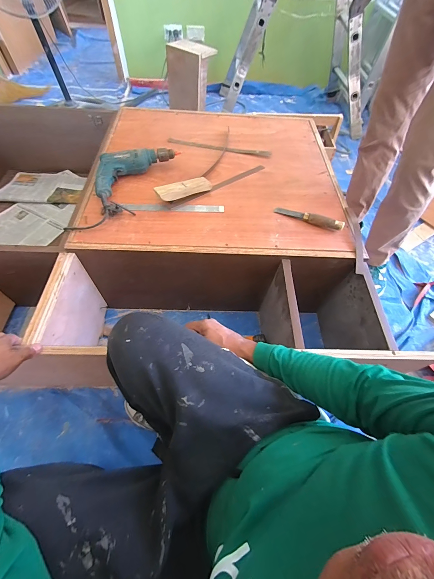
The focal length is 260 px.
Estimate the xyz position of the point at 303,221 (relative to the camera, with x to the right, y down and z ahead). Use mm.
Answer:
(264, -207, 791)

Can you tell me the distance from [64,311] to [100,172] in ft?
1.42

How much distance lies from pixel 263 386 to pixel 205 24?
7.261 feet

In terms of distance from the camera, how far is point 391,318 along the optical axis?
991 millimetres

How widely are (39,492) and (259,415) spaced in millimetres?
319

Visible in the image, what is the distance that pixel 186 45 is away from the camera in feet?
4.33

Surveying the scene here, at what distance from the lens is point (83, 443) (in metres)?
0.74

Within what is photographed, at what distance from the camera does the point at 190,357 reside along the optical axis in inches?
16.36

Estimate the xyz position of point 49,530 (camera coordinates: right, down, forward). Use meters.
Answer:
(-0.201, 0.289, 0.310)

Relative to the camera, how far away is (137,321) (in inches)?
16.38

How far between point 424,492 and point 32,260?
898 millimetres

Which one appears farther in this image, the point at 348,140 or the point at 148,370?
the point at 348,140

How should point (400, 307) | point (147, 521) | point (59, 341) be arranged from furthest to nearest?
1. point (400, 307)
2. point (59, 341)
3. point (147, 521)

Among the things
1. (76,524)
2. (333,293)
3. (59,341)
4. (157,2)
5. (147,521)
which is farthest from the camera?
(157,2)

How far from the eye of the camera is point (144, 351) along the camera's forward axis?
1.299ft

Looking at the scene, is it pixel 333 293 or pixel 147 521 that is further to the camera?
pixel 333 293

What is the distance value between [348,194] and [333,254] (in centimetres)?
50.9

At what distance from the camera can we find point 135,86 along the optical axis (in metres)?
1.83

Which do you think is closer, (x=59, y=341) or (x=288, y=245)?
(x=59, y=341)

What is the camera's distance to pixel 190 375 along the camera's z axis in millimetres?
405

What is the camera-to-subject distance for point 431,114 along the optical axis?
2.038 feet

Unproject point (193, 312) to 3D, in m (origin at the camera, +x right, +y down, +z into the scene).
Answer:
(-0.089, 0.087, 0.982)

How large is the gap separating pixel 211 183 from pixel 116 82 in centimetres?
167.1
